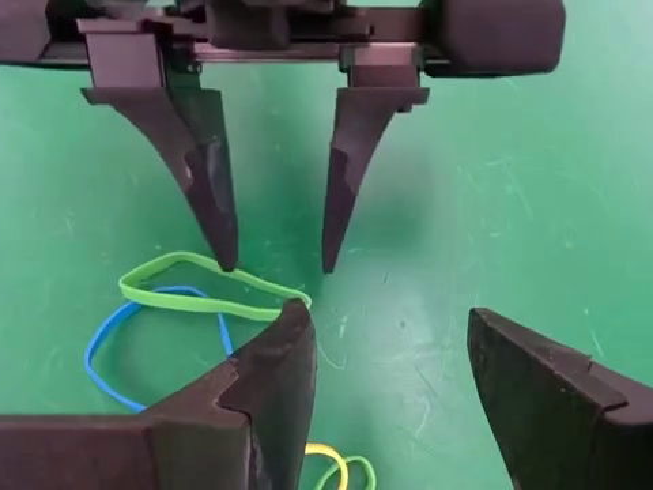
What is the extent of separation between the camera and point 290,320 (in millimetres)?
95

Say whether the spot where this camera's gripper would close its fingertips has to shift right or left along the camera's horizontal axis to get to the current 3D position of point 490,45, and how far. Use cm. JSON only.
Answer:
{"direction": "right", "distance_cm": 3.0}

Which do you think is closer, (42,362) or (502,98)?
(42,362)

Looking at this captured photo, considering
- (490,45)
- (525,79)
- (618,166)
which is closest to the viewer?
(490,45)

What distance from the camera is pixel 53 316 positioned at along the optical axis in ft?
0.630

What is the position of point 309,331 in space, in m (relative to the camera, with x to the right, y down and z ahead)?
(-0.003, 0.018, 0.092)

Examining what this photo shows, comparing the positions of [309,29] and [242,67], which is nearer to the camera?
[309,29]

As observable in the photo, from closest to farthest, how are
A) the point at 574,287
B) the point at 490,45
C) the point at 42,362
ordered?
the point at 490,45 < the point at 42,362 < the point at 574,287

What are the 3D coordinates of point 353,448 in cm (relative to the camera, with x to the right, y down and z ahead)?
(1.1, 8.0, 17.3)

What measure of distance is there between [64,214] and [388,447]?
17.9 cm

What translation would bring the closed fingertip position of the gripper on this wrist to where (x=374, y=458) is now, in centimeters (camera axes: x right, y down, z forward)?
(0.2, 6.5, 6.3)

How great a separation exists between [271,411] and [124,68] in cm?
12.0

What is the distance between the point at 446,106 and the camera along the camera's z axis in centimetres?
24.9

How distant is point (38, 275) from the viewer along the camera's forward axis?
0.200 meters

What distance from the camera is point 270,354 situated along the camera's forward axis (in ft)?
0.252

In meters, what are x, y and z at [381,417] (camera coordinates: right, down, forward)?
(0.023, 0.070, 0.178)

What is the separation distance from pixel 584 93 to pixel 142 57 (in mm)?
247

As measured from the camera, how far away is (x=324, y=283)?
7.94 inches

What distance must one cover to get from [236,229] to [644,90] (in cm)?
26.4

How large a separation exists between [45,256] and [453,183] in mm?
197

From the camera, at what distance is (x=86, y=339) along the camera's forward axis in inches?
7.42

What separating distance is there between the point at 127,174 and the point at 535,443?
0.212m

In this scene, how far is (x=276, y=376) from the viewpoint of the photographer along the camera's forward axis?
0.227ft

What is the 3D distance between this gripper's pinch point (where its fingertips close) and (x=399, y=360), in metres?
0.087

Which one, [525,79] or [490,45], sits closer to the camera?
[490,45]

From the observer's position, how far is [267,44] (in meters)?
0.140

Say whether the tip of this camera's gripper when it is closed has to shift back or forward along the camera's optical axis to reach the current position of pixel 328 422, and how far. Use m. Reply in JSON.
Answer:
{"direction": "forward", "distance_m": 0.069}
